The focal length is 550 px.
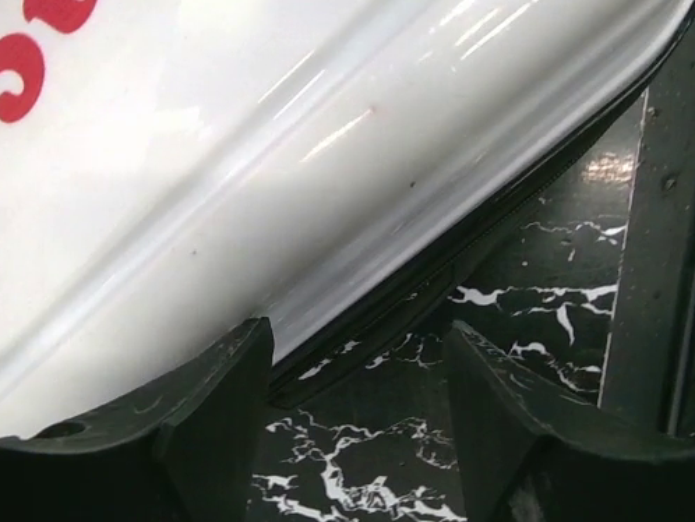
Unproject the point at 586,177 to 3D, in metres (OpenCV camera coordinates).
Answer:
(0.137, -0.048, 0.307)

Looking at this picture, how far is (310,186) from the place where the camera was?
12.1cm

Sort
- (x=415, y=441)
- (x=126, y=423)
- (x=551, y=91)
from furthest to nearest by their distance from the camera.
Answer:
(x=415, y=441) → (x=551, y=91) → (x=126, y=423)

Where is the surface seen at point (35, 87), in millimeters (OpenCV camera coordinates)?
(-77, -43, 135)

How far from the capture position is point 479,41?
4.45 inches

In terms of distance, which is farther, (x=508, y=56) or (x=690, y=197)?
(x=690, y=197)

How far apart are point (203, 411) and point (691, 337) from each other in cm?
29.4

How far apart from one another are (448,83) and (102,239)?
0.287ft

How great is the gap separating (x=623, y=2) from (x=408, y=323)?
0.627ft

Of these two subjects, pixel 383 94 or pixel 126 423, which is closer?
pixel 126 423

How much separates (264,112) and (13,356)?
0.298 ft

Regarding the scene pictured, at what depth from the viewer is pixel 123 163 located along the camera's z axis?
12.8cm

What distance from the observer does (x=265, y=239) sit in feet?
0.413

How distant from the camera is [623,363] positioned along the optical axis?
0.995 ft

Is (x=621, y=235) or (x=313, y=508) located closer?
(x=621, y=235)

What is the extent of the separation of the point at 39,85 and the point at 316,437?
0.281m

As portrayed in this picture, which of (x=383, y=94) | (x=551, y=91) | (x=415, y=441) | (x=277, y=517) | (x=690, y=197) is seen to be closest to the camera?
(x=383, y=94)

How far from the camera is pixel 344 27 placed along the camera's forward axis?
112 millimetres

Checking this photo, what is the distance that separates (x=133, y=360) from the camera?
0.440 feet

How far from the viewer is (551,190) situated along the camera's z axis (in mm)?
313

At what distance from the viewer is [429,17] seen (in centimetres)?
11.0

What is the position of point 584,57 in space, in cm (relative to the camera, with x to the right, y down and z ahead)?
(5.8, -5.0, 13.1)
